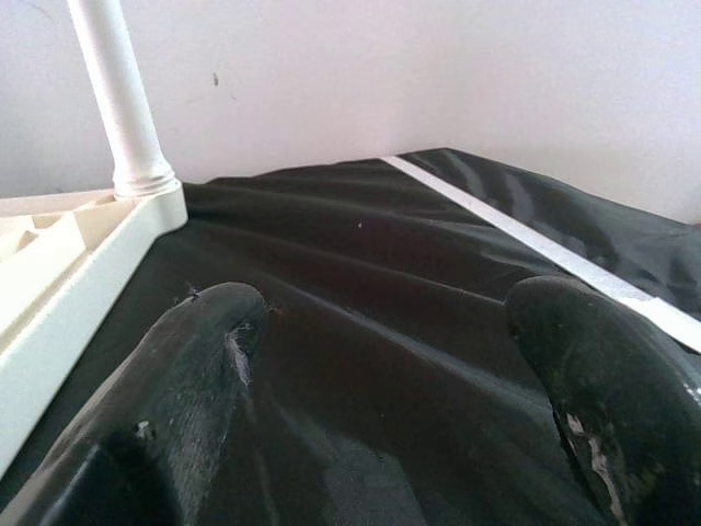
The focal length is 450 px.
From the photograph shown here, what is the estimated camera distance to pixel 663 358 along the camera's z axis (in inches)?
2.45

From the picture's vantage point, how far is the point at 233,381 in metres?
0.080

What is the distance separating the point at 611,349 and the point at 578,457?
20 millimetres

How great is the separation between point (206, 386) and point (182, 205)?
0.376 meters

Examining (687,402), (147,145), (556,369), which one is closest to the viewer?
(687,402)

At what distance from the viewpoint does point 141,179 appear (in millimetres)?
387

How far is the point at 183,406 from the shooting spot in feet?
0.209

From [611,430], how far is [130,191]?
405 millimetres

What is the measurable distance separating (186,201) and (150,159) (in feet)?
0.230

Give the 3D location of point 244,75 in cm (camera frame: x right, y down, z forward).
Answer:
(-13.1, -22.5, 54.6)

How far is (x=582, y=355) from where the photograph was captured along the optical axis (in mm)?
74

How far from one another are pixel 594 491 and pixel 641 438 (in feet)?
0.049

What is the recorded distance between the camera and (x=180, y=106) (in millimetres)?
538

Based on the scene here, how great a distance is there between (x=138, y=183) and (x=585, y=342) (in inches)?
15.51

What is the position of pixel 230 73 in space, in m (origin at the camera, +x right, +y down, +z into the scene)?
(-0.147, -0.224, 0.541)

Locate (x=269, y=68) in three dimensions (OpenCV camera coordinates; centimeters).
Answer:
(-10.1, -23.5, 55.1)

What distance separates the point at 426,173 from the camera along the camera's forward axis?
53.4 centimetres

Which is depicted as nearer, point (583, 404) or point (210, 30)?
point (583, 404)

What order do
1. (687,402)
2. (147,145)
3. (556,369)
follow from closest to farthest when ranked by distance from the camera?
(687,402) < (556,369) < (147,145)

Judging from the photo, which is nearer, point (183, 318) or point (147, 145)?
point (183, 318)

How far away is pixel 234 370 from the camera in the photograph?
0.080m

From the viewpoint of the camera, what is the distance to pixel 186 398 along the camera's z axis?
65 millimetres

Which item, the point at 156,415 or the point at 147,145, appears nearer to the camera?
the point at 156,415
